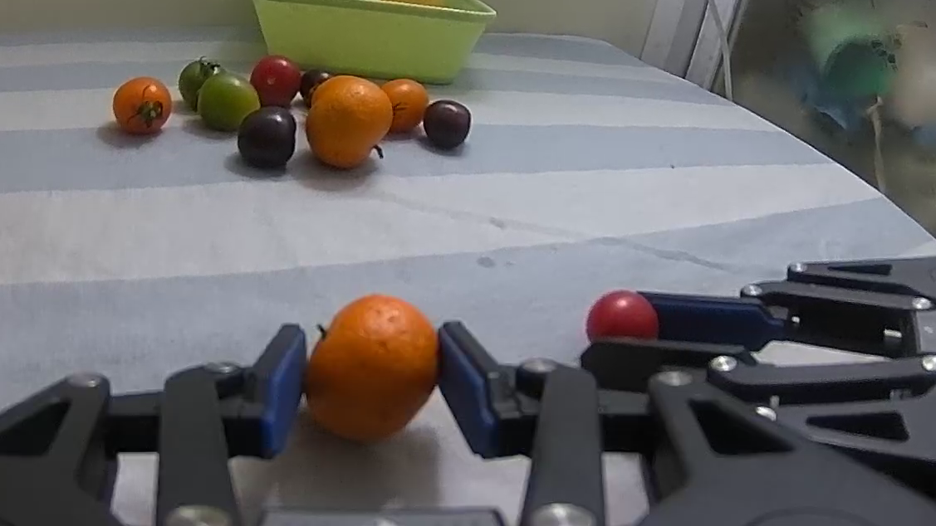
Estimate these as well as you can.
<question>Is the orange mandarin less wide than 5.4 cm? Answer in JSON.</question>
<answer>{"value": true}</answer>
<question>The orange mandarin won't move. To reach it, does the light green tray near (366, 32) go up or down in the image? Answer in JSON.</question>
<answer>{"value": "down"}</answer>
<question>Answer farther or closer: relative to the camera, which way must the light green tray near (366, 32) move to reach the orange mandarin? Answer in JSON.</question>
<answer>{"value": "closer"}</answer>
